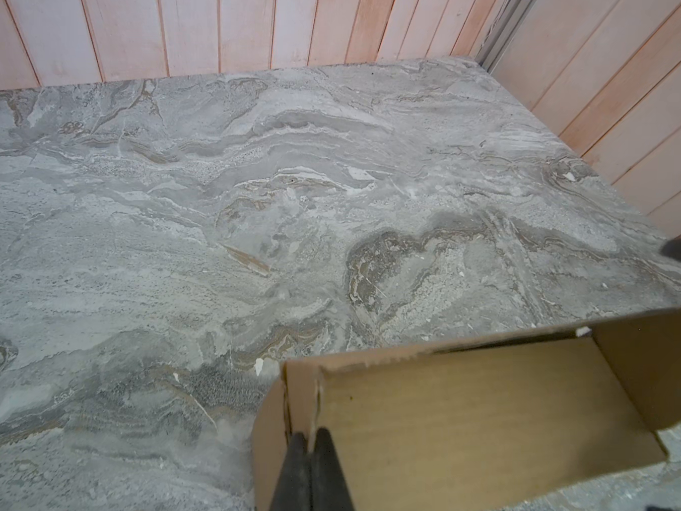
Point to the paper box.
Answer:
(463, 417)

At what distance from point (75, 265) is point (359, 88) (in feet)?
1.416

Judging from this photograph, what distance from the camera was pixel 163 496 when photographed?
0.205 metres

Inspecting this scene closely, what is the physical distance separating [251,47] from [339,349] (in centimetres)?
39.7

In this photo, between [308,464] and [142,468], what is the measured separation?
19.5 centimetres

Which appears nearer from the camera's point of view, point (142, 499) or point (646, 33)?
point (142, 499)

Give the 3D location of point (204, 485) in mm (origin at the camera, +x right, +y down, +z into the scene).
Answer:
(-90, 140, 214)

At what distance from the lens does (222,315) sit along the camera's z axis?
0.908ft

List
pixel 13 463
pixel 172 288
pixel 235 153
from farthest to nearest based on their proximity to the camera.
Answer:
1. pixel 235 153
2. pixel 172 288
3. pixel 13 463

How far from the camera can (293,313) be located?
296 millimetres

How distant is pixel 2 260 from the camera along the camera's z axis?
245 mm

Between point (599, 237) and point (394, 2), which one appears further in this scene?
point (394, 2)

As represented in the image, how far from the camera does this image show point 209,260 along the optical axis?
0.298m

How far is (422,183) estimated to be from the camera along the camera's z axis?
0.443m

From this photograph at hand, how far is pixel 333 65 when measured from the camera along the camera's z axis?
534 millimetres

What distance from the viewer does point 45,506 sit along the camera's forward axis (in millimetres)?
185

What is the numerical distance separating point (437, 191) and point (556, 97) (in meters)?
0.391

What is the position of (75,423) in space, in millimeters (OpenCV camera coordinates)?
(-176, 104, 209)
